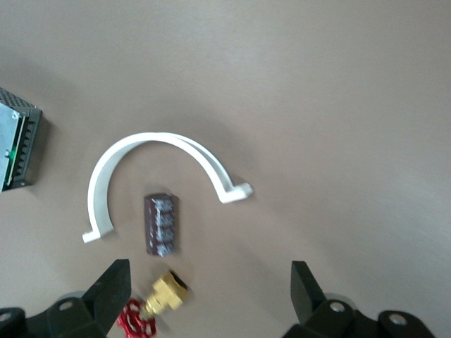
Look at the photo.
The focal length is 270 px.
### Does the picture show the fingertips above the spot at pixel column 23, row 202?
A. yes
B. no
B. no

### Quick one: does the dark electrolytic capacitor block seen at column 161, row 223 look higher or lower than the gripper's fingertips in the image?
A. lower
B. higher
B. higher

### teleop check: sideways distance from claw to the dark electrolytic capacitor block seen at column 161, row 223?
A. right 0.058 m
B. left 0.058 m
B. left 0.058 m

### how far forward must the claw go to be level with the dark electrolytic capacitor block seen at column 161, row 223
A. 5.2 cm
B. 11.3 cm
B. 11.3 cm

